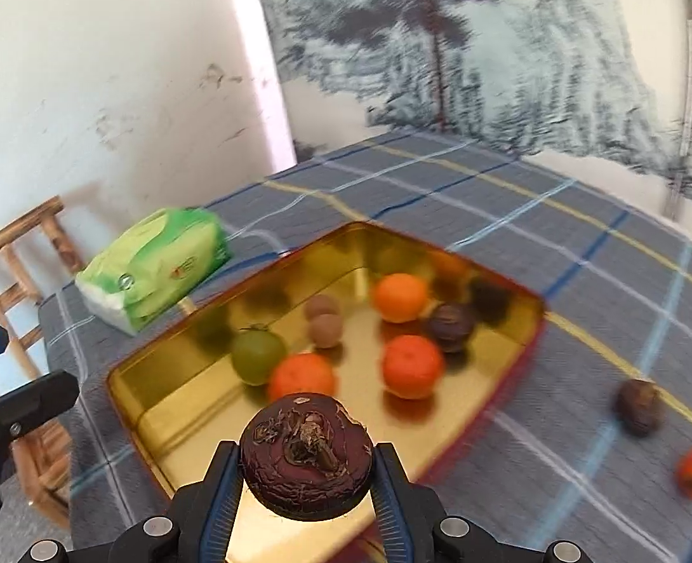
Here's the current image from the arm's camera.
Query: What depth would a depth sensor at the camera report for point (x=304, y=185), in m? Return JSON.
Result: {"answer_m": 0.542}
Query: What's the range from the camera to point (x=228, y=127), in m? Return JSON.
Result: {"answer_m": 1.050}
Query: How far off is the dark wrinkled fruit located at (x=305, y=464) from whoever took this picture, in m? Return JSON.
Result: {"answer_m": 0.098}
